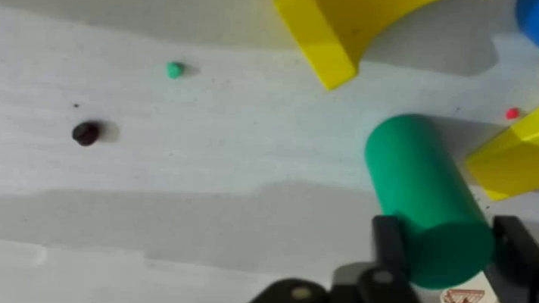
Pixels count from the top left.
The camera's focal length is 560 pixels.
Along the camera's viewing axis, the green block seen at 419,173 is 0.171 m out.
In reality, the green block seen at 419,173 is 0.025 m wide.
